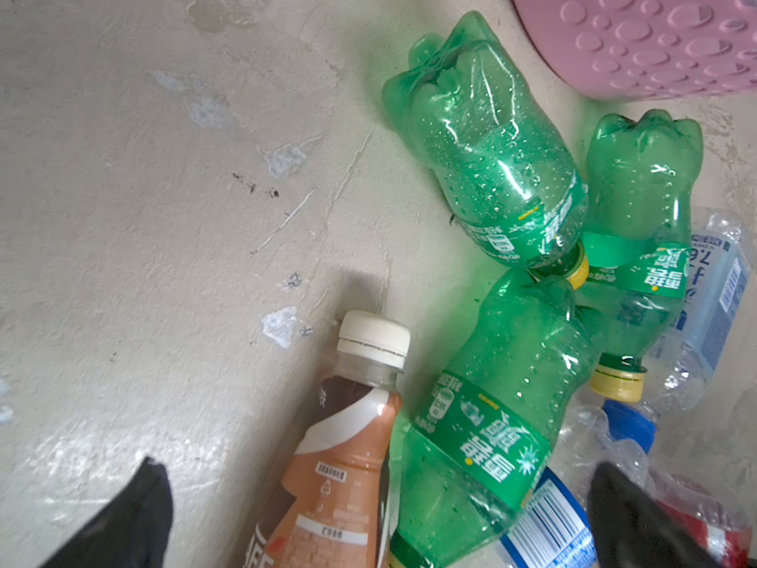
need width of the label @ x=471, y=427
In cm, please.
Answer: About 3.2 centimeters.
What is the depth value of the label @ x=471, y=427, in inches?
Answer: About 8.1 inches.
